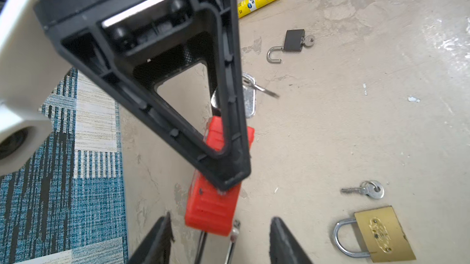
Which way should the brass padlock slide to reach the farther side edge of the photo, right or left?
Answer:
left
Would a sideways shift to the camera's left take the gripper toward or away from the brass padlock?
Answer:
away from
